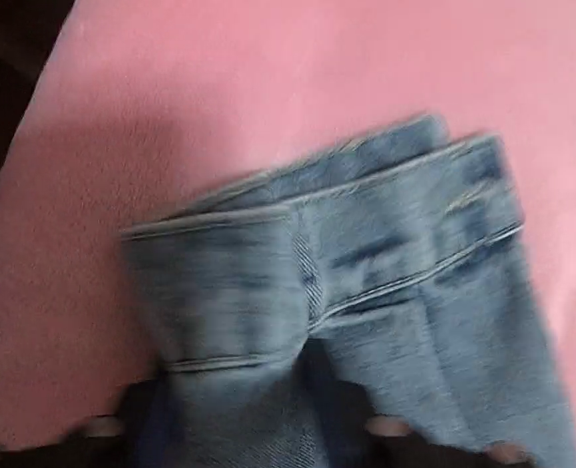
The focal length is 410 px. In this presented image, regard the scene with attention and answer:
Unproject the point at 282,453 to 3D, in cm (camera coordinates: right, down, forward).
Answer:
(-0.1, 6.4, 10.9)

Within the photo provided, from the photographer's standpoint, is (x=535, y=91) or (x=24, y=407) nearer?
(x=24, y=407)

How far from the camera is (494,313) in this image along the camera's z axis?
0.503 ft

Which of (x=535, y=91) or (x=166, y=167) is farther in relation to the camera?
(x=535, y=91)

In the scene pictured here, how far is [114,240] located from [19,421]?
0.07m

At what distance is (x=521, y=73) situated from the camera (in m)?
0.17

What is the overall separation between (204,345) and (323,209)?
0.06 metres

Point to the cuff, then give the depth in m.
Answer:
(260, 282), 0.119 m

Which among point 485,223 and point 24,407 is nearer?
point 24,407

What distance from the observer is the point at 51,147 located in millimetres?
116

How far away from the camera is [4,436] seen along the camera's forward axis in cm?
10.2

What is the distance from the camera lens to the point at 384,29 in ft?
0.50

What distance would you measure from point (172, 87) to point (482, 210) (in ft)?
0.41

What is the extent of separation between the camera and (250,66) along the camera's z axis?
5.30 inches

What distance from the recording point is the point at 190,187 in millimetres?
126

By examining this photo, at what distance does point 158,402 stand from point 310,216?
74 millimetres

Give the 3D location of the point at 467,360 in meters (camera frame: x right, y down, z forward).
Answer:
(0.073, 0.049, 0.147)

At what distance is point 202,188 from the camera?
0.417 feet
